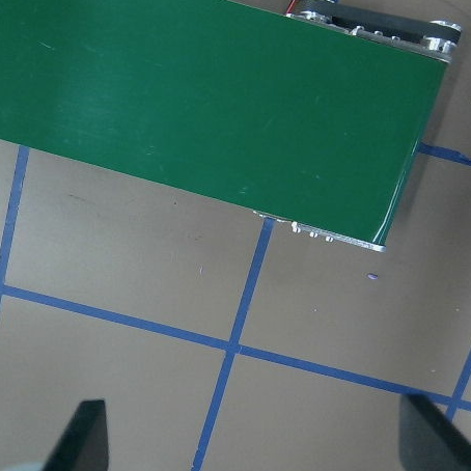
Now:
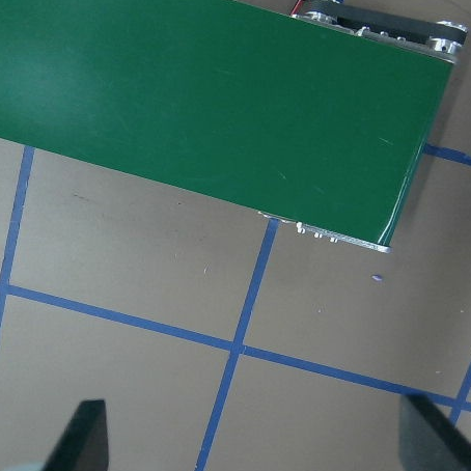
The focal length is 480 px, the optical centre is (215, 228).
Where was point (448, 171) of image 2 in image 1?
[443, 170]
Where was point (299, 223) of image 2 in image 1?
[294, 223]
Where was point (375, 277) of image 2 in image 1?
[370, 276]
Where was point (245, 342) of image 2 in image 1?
[241, 342]
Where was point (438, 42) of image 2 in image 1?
[432, 41]
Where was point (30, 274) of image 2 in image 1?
[25, 274]
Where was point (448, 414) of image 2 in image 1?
[445, 413]
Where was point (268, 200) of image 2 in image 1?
[263, 200]
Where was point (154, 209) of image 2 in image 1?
[149, 208]
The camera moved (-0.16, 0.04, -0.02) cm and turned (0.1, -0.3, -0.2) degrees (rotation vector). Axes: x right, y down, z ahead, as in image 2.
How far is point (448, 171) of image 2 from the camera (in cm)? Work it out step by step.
Match in image 1: (443, 170)
Lens distortion: small
Corrected for the turn = (443, 170) rotated by (-0.1, 0.3, 0.2) degrees = (446, 172)
Parallax in x = 446 - 448 = -2 px, too small to triangulate
Depth: about 45.2 cm
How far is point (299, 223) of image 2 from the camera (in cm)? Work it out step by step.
Match in image 1: (294, 223)
Lens distortion: small
Corrected for the turn = (294, 223) rotated by (-0.1, 0.3, 0.2) degrees = (297, 224)
Parallax in x = 297 - 299 = -2 px, too small to triangulate
Depth: about 39.3 cm
